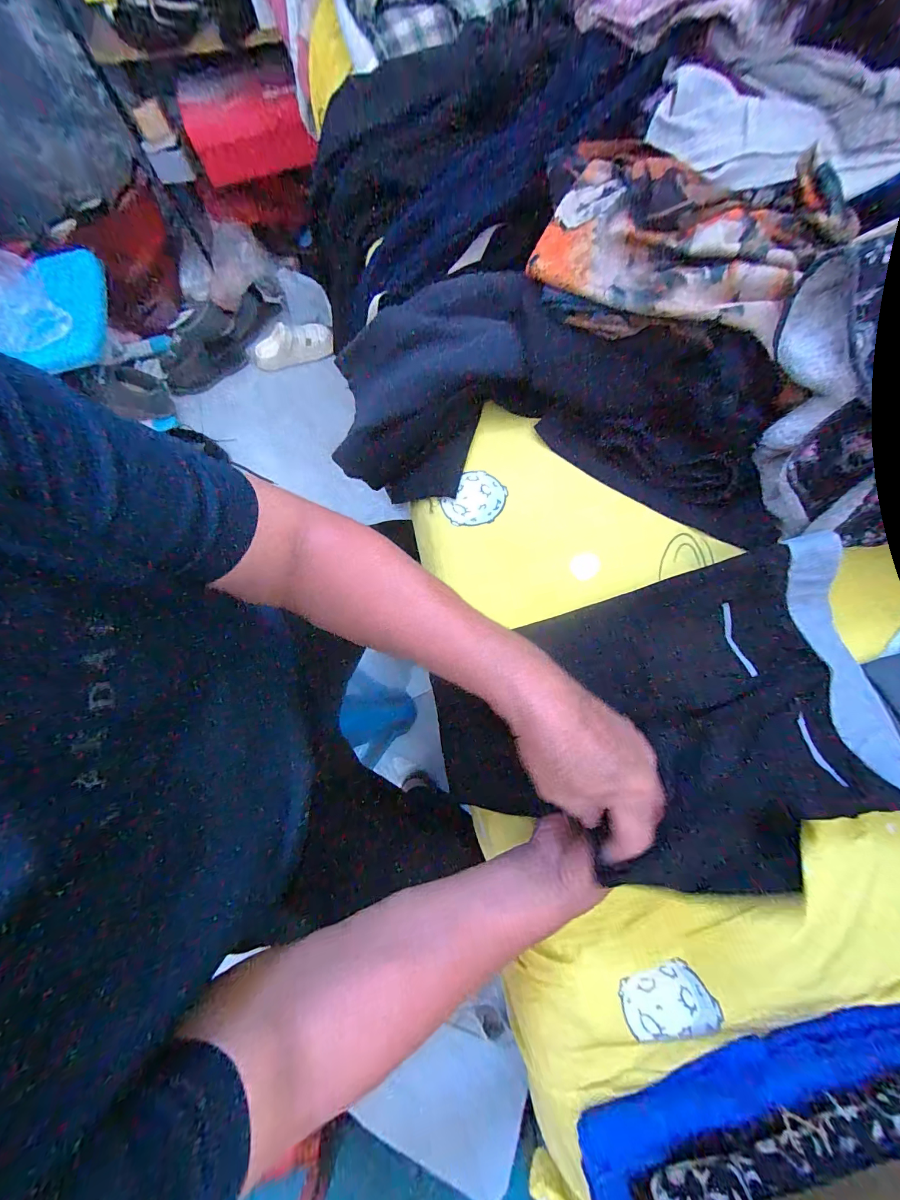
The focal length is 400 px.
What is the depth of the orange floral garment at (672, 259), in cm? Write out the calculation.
Edges: (551, 189), (859, 226)
Actual span ~ 33.1 cm
Apparent span = sqrt((859 - 551)**2 + (226 - 189)**2) = 310 px
Depth = focal length * actual span / apparent span = 400 * 33.1 / 310 = 42.7 cm
